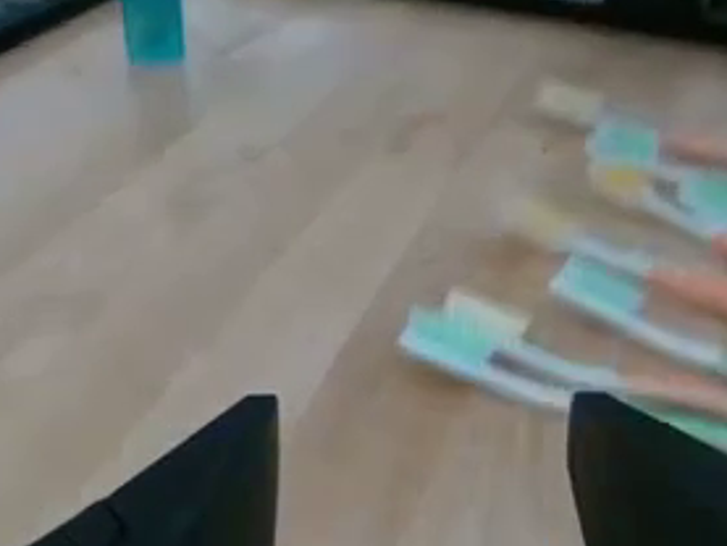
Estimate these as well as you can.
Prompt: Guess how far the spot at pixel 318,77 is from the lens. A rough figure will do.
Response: It's about 51 cm away.

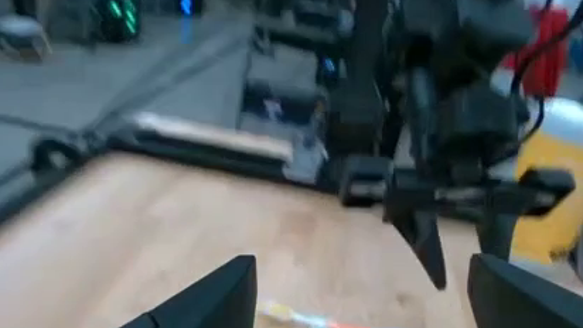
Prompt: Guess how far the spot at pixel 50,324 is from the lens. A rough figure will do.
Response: It's about 42 cm away.

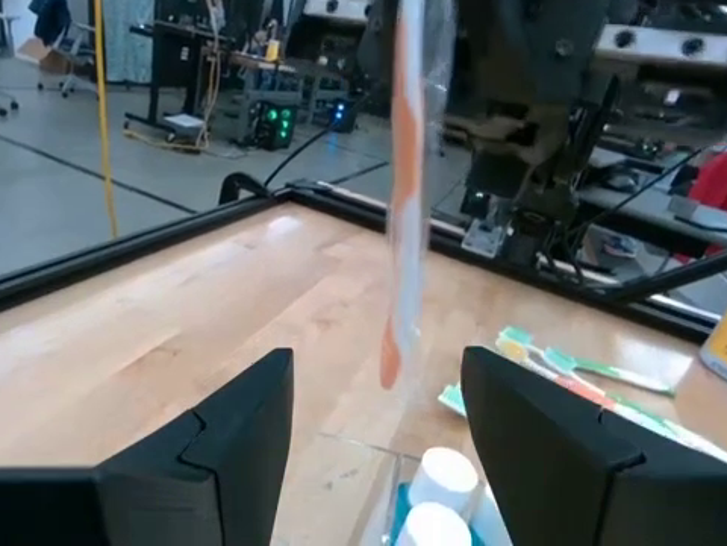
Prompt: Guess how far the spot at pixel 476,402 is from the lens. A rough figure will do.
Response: It's about 10 cm away.

